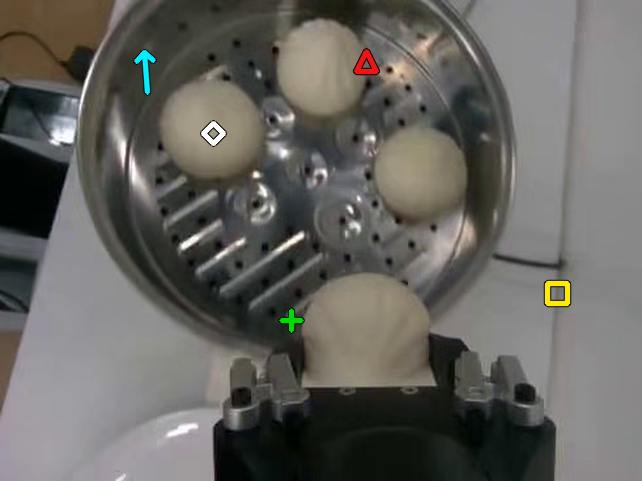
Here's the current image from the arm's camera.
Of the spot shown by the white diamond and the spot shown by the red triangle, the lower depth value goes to the spot shown by the white diamond.
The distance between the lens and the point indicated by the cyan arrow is 0.330 metres.
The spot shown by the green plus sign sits 0.347 metres from the camera.
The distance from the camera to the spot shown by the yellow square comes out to 0.509 metres.
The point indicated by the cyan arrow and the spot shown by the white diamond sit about 0.084 metres from each other.
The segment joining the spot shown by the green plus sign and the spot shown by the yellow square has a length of 0.355 metres.
